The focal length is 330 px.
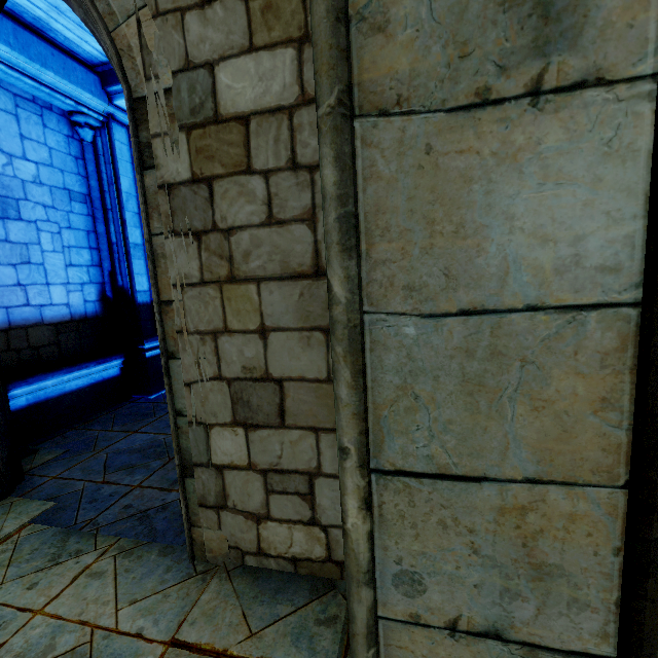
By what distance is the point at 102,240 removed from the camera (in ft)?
21.7

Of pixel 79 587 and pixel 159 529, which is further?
pixel 159 529

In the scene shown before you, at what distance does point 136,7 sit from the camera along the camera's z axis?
2070 millimetres

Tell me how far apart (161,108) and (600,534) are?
2972 millimetres

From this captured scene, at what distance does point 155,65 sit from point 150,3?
35 cm

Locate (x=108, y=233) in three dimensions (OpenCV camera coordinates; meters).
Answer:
(-4.48, -1.93, 6.68)

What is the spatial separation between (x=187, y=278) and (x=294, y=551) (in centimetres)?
212

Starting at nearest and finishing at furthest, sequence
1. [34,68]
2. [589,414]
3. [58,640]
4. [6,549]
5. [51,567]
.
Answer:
[589,414] → [58,640] → [51,567] → [6,549] → [34,68]

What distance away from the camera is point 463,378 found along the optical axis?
93 centimetres

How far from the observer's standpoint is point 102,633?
6.97 ft

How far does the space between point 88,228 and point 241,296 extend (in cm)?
613

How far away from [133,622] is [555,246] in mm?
3160

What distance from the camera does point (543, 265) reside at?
84 cm

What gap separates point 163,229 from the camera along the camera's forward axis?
2260mm

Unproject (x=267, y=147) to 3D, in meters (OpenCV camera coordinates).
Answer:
(-0.37, -1.10, 2.00)

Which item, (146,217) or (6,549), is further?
(6,549)

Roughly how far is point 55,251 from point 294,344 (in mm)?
6033

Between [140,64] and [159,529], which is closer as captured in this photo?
[140,64]

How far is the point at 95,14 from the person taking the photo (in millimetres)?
2107

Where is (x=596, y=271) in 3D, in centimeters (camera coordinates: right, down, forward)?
(66, -14, 81)

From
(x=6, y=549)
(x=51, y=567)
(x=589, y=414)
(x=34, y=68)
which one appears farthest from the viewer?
(x=34, y=68)

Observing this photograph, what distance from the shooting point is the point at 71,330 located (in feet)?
19.8

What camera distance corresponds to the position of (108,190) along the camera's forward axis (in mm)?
6594
